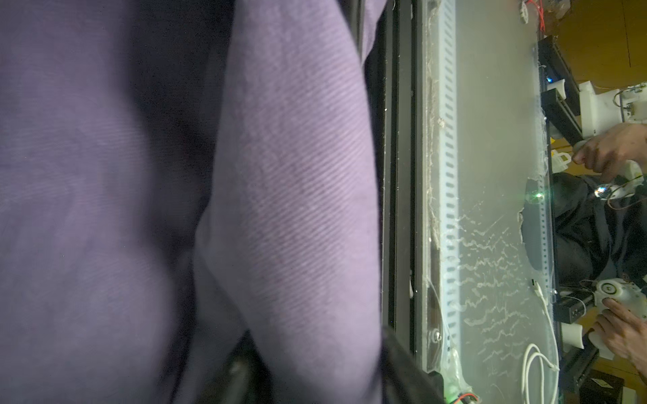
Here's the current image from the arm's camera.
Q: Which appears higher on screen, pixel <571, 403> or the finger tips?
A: The finger tips are higher in the picture.
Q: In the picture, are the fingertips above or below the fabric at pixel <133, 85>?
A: The fingertips appear below the fabric at pixel <133, 85> in the picture.
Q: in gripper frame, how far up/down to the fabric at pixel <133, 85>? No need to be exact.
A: It's 9 cm up in the gripper's frame.
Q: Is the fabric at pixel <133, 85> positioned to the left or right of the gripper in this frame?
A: left
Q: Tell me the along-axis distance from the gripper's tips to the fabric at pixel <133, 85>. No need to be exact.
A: 4 cm ahead.
